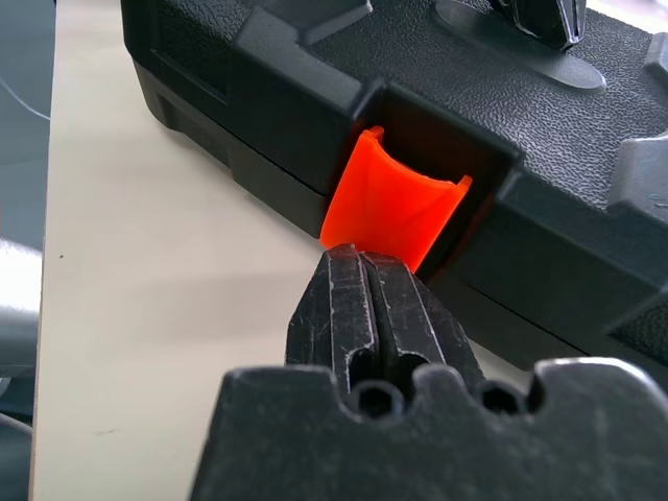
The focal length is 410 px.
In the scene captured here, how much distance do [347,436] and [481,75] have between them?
3.58 inches

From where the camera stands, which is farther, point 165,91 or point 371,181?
point 165,91

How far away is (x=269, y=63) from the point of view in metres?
0.102

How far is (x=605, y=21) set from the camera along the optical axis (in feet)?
0.445

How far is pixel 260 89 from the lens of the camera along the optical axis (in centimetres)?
10.7

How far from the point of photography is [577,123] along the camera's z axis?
0.098m

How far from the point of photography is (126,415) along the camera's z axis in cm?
10.3

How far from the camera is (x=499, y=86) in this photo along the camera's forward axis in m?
0.099

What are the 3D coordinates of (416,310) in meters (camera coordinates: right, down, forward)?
(0.015, 0.011, 0.071)

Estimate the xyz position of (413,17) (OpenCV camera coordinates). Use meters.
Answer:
(0.024, -0.063, 0.113)

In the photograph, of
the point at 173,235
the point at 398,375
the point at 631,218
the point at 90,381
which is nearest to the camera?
the point at 398,375

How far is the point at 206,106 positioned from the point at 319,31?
43 mm

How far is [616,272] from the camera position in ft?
0.269

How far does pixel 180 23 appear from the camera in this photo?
0.112 meters

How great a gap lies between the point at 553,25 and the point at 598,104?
3.5 cm

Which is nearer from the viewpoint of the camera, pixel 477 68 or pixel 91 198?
pixel 477 68

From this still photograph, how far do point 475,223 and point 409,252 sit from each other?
0.054ft

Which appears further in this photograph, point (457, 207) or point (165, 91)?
point (165, 91)

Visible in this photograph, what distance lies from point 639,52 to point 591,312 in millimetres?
91

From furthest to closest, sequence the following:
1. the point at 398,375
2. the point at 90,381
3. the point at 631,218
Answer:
the point at 90,381 → the point at 631,218 → the point at 398,375

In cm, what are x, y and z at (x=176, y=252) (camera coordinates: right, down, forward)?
(-4.8, 0.2, 13.2)

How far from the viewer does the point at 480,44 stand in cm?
10.9

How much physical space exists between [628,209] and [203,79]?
113 mm
